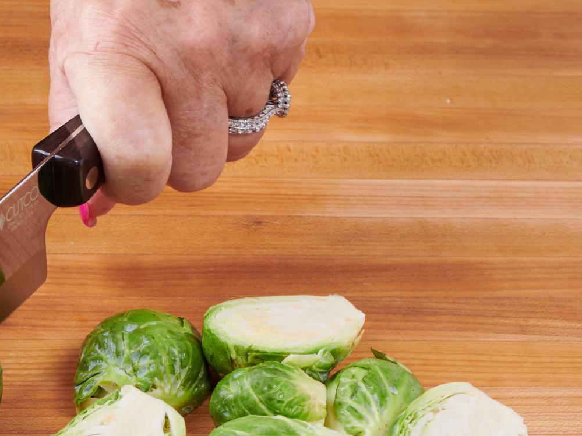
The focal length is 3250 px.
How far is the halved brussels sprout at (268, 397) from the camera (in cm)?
94.3
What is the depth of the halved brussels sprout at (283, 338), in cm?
96.6
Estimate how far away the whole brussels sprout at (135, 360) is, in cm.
96.7
